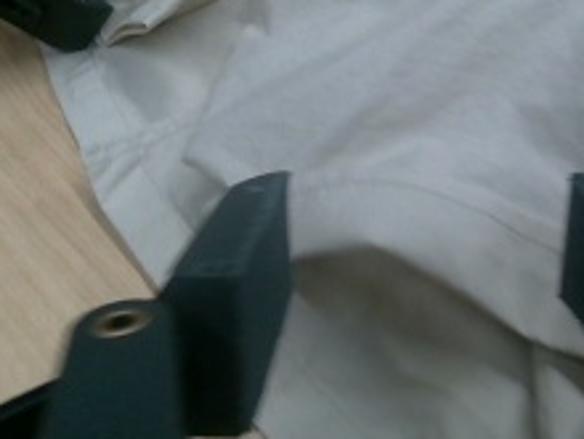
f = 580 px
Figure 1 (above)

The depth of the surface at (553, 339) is 12.4 cm.
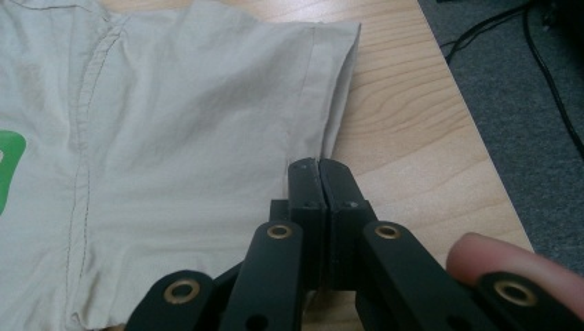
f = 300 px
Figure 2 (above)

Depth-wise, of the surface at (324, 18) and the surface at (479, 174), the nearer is the surface at (479, 174).
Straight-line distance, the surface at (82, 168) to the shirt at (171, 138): 3.3 cm.
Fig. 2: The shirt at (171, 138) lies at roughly 11.0 cm from the camera.
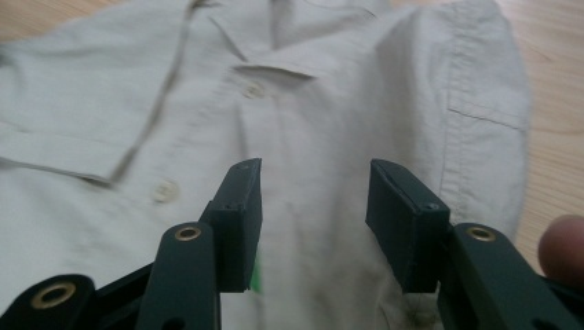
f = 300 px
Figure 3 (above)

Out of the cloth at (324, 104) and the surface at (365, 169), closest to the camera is the surface at (365, 169).
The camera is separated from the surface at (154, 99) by 18.0 cm.
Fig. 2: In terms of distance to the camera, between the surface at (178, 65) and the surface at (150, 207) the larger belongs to the surface at (178, 65).
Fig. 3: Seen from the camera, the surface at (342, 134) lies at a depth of 16.7 cm.
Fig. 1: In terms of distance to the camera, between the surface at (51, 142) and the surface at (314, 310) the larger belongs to the surface at (51, 142).
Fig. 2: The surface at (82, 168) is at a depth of 10.6 cm.
